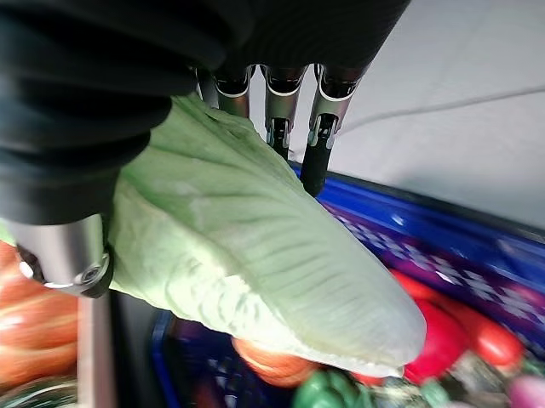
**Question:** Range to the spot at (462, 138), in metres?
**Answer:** Approximately 0.648 m

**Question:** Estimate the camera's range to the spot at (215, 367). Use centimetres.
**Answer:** Approximately 40.4 cm

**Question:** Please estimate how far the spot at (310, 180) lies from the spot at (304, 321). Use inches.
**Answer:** Approximately 3.0 in

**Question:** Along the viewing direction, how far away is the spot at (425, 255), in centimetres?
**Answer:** Approximately 28.8 cm

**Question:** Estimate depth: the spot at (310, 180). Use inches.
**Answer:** Approximately 6.0 in

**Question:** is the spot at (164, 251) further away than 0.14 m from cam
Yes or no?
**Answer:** No

